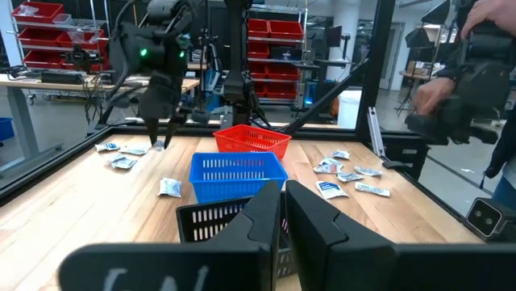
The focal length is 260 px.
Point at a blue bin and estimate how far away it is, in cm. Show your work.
Position in the image: (6, 125)
Edges: (7, 117), (7, 138)
Size in pixels = 138 - 117 = 21 px
Physical size ≈ 17.5 cm
Depth = focal length * physical size / size in pixels = 260 * 17.5 / 21 = 216.7 cm
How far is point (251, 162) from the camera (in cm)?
49.7
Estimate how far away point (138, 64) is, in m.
0.408
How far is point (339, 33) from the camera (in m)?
2.995
